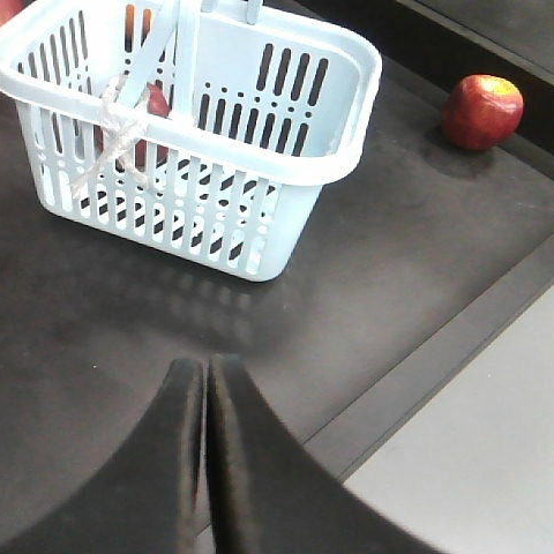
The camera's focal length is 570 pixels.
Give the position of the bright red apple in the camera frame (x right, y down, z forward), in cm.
29.1, -15.4, 58.8
